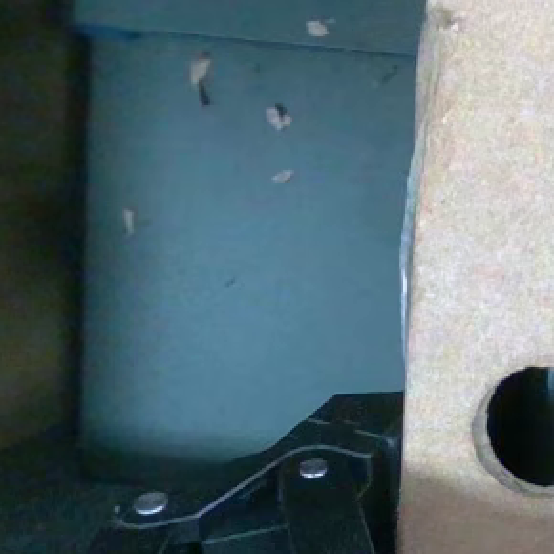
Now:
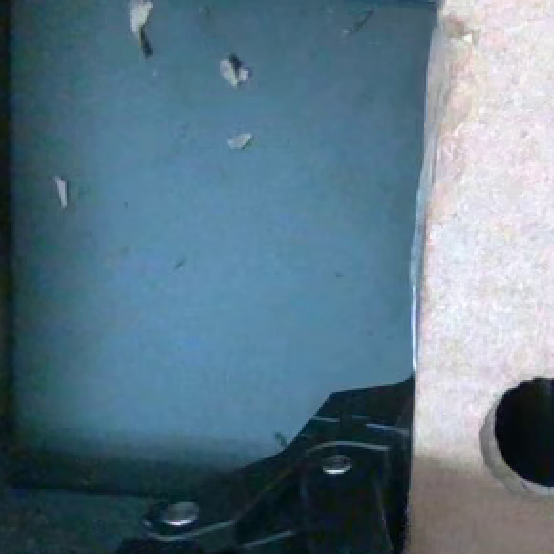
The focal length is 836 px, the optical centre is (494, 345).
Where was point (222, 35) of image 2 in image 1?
[269, 87]
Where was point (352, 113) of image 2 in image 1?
[379, 153]
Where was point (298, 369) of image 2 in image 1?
[329, 376]
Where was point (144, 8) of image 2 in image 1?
[203, 65]
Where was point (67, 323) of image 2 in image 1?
[129, 335]
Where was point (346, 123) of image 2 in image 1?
[374, 161]
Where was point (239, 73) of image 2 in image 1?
[284, 119]
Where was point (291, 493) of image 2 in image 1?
on the gripper
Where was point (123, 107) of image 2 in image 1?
[182, 148]
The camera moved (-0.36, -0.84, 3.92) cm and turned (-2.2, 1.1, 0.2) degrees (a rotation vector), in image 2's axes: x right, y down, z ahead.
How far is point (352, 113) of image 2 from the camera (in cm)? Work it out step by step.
Match in image 1: (379, 153)
Lens distortion: small
Corrected for the turn = (379, 153) rotated by (2.2, -1.1, -0.2) degrees = (361, 119)
Disparity in x = 361 − 352 = 9 px, too small to triangulate
Depth by eye ≈ 27.3 cm
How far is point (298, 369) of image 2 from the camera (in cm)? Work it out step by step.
Match in image 1: (329, 376)
Lens distortion: small
Corrected for the turn = (329, 376) rotated by (2.2, -1.1, -0.2) degrees = (312, 345)
Disparity in y = 345 − 369 = -24 px
Pixels from centre = 345 − 345 = 0 px
Depth = (focal length × move down − pixels from centre × move ahead) / disparity = (836 × (-0.84) − 0 × 3.92) / (-24) = (-702.24 − 0) / (-24) = -702.24 / (-24) = 29.3 cm
